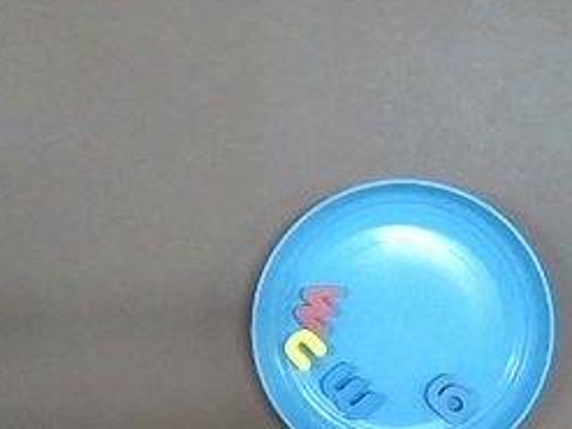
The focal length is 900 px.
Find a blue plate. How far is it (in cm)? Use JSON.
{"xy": [399, 302], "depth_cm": 60.2}
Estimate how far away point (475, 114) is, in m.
0.593
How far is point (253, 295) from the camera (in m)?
0.609
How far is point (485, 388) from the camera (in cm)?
60.4
